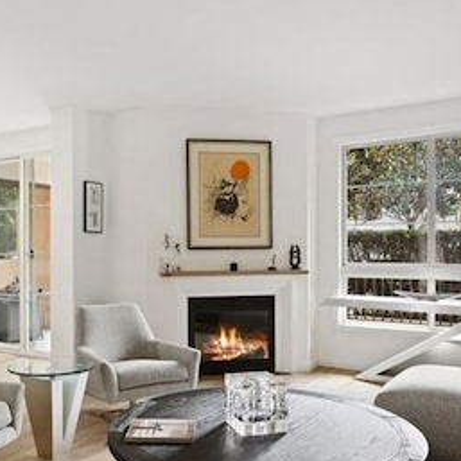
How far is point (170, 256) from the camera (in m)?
5.352
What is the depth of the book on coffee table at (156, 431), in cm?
237.2
